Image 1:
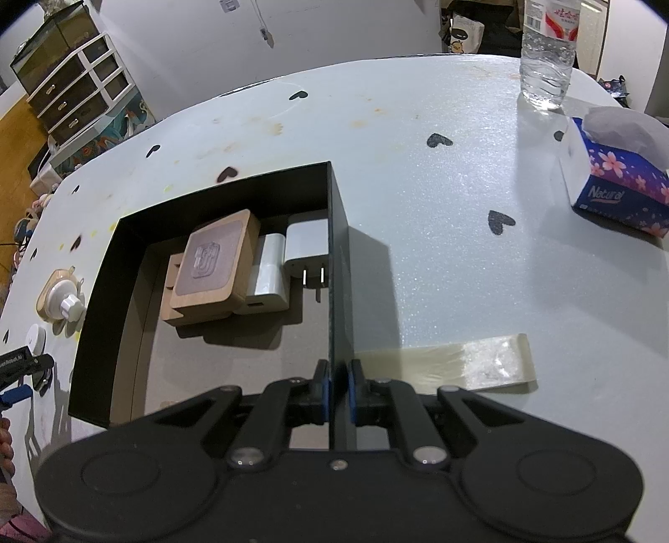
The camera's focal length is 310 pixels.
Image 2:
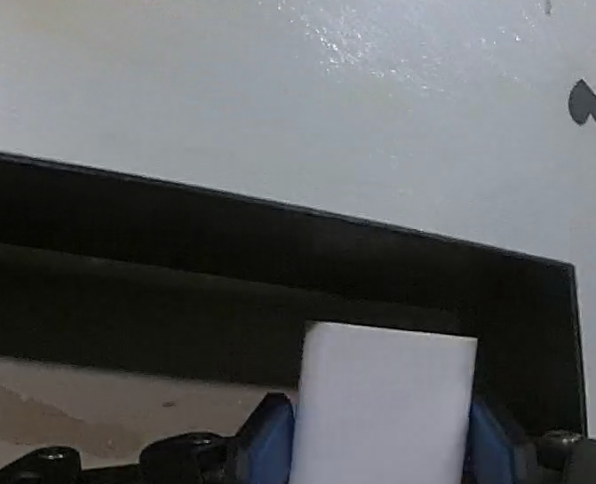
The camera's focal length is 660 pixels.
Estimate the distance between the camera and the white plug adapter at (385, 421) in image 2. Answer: I'd say 13.8 cm.
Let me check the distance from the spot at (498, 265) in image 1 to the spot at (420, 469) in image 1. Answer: approx 19.8 cm
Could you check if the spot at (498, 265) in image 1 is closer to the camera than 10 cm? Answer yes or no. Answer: no
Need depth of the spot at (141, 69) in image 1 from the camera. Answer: Depth: 76.5 cm.
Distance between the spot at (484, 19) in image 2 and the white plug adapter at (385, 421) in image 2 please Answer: The distance is about 19.5 cm.
